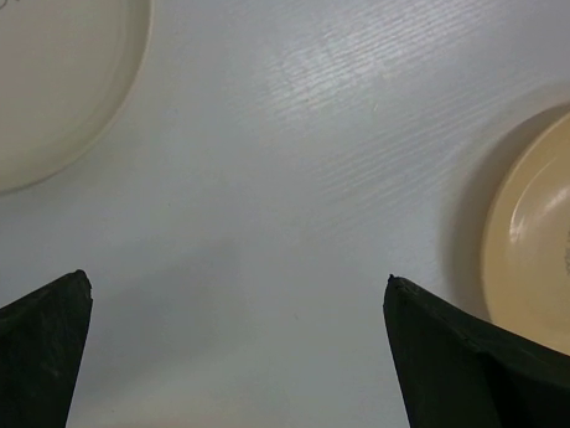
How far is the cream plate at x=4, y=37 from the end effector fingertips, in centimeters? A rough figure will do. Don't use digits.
Twenty-one centimetres
